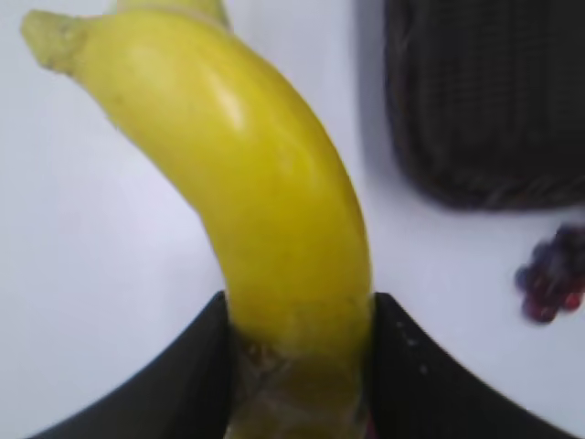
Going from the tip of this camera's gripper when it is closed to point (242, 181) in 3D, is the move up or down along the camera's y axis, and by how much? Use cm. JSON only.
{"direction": "up", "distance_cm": 3.7}

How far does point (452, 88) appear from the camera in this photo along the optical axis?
294mm

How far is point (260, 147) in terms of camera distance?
84mm

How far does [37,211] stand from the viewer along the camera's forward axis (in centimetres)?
27.9

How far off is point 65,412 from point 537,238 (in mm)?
321

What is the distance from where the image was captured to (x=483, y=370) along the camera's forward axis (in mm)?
298

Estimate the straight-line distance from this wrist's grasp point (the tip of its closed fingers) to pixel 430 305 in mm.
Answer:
199

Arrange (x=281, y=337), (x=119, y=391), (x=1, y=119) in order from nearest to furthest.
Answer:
(x=119, y=391), (x=281, y=337), (x=1, y=119)

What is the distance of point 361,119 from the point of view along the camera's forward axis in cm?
29.3

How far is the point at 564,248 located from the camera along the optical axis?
0.281m

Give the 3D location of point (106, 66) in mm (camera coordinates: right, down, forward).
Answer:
(-36, -27, 86)

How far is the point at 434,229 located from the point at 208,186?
0.774 feet

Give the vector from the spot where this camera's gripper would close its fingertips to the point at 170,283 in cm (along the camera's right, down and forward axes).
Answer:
(-8.1, 1.6, 16.5)

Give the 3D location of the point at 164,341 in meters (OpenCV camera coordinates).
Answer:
(-0.083, 0.085, 0.284)

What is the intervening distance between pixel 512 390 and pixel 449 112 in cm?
18.8

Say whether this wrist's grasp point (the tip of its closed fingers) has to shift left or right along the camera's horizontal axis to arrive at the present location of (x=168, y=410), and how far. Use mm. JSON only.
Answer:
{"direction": "left", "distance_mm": 21}

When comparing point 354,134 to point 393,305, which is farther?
point 354,134

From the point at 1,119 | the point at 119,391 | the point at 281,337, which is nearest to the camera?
the point at 119,391

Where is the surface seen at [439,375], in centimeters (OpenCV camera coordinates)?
(2.5, 3.0, 8.0)

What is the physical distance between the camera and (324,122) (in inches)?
11.45

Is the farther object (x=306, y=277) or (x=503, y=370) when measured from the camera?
(x=503, y=370)

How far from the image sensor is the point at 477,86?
295mm

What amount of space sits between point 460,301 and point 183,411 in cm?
26.4

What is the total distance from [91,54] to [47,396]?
0.265m

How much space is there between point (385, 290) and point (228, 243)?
0.220m

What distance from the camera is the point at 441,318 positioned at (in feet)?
0.973

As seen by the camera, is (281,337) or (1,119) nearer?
(281,337)
